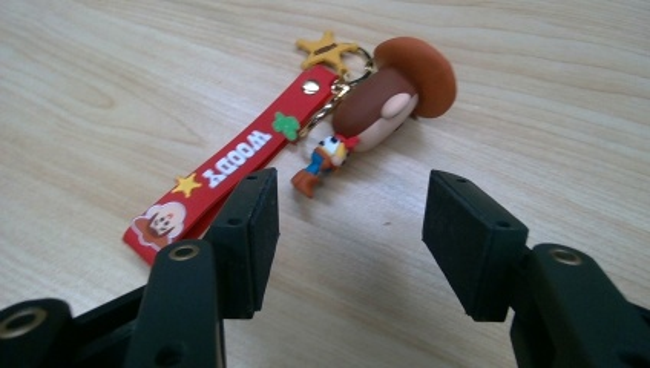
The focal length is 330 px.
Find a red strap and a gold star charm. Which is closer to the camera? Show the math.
Red strap: at (180, 216), depth ~ 11.9 cm
Gold star charm: at (325, 51), depth ~ 15.9 cm
Comparison: 11.9 < 15.9
Closer: red strap
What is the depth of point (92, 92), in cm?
15.4
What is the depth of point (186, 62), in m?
0.162
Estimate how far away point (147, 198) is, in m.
0.134
